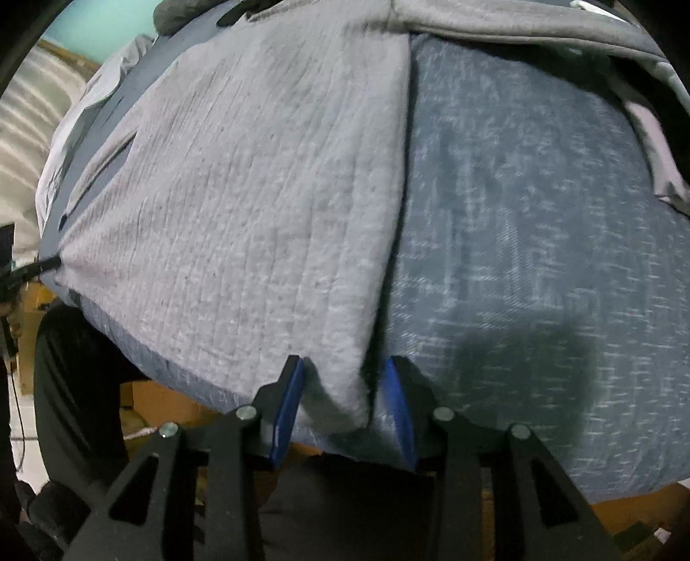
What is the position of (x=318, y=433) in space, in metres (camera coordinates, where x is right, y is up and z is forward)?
(-0.013, -0.072, 0.125)

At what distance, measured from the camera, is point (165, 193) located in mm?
195

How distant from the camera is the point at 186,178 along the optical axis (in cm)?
18.9

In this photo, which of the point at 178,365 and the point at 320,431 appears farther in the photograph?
the point at 178,365

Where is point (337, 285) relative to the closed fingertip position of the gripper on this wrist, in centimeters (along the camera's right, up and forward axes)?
(-0.4, 4.2, 0.3)

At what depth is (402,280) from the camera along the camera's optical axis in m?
0.128

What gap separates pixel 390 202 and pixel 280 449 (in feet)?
0.404

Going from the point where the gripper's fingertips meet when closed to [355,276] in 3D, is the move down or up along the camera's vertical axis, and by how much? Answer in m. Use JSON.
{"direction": "up", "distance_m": 0.046}

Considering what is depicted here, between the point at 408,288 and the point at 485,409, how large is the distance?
0.236 ft

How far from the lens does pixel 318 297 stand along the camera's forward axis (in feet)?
0.442

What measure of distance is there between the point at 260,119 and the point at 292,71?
69 mm

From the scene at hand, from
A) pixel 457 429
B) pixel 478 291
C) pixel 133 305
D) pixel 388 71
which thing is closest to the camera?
pixel 457 429

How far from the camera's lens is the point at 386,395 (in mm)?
118

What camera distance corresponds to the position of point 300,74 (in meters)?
0.177

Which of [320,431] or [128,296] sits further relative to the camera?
[128,296]

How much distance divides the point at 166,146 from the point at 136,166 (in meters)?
0.073

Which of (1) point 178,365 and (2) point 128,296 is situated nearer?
(1) point 178,365

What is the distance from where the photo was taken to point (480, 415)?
0.105 m

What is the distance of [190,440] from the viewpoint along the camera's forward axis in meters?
0.066

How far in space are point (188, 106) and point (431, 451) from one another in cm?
39.7

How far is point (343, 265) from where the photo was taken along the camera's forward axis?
0.438 ft

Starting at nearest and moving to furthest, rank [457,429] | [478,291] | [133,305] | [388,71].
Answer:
[457,429]
[478,291]
[388,71]
[133,305]

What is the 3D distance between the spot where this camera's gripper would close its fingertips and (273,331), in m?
0.044

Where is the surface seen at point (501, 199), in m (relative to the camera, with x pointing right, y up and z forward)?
(0.086, 0.052, 0.119)

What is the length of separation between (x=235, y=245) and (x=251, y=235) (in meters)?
0.013

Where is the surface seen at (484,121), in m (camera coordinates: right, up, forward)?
(0.093, 0.115, 0.128)

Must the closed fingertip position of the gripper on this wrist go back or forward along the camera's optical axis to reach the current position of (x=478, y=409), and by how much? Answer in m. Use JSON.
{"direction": "back", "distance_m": 0.023}
